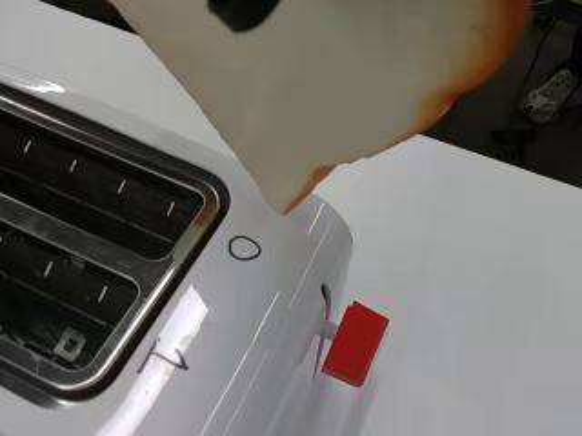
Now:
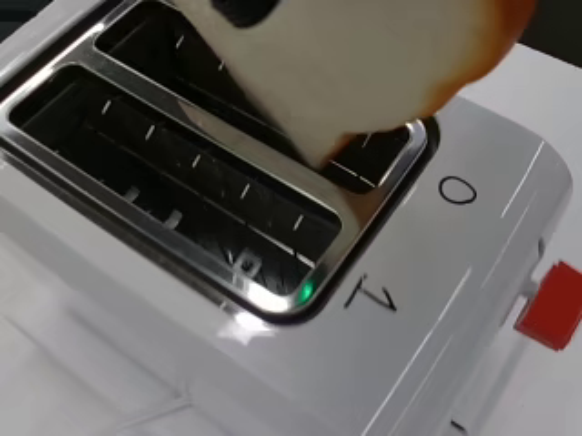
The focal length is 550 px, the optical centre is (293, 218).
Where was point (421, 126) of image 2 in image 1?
[213, 191]
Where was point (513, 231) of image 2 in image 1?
[298, 280]
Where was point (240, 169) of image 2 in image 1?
[43, 249]
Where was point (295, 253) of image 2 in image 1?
[109, 325]
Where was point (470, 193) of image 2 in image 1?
[255, 249]
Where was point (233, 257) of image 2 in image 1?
[57, 337]
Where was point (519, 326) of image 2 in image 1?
[324, 367]
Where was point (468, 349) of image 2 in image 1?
[261, 396]
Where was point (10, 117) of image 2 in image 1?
out of view
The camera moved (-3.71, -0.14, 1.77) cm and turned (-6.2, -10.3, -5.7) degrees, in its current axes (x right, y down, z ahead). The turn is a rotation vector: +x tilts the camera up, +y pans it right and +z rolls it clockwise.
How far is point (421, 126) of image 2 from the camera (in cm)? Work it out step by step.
In image 1: (213, 191)
Lens distortion: small
Corrected for the turn = (213, 191) rotated by (6.2, 10.3, 5.7) degrees = (318, 128)
Shift in x = 318 - 421 = -103 px
Pixels from centre = 318 - 293 = 25 px
Depth = (focal length * move right - pixels from centre * move ahead) / shift = (550 * (-3.71) - 25 * 1.77) / (-103) = (-2040.5 - 44.25) / (-103) = -2084.75 / (-103) = 20.2 cm
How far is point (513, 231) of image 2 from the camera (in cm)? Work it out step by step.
In image 1: (298, 280)
Lens distortion: small
Corrected for the turn = (298, 280) rotated by (6.2, 10.3, 5.7) degrees = (394, 226)
Shift in x = 394 - 513 = -119 px
Pixels from centre = 394 - 293 = 101 px
Depth = (focal length * move right - pixels from centre * move ahead) / shift = (550 * (-3.71) - 101 * 1.77) / (-119) = (-2040.5 - 178.77) / (-119) = -2219.27 / (-119) = 18.6 cm
